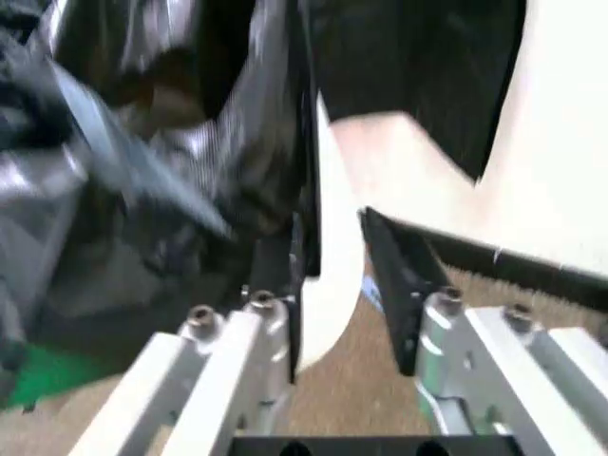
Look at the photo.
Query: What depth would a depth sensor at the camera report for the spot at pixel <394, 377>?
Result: Around 0.460 m.
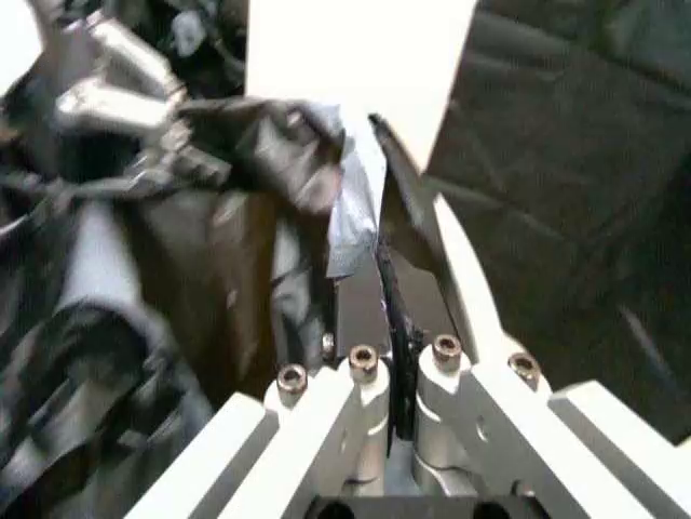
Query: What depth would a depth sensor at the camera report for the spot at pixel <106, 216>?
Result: Around 0.177 m.
